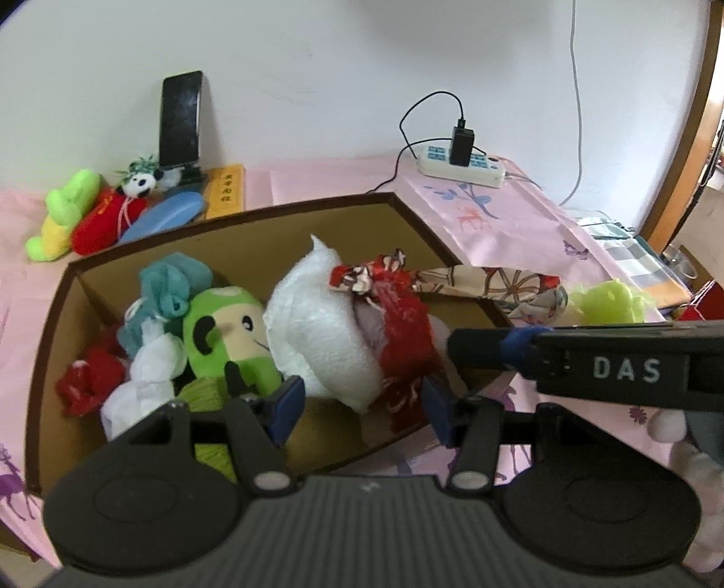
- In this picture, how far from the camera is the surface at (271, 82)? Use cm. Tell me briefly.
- Maybe 47.5 cm.
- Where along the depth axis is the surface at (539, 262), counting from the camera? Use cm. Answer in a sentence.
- That's 44.5 cm.
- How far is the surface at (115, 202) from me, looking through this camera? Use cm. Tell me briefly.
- Roughly 40.3 cm from the viewpoint.
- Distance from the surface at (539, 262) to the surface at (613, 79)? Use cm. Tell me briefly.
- roughly 74.1 cm
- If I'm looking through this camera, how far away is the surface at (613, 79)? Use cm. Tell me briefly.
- Roughly 61.1 cm from the viewpoint.
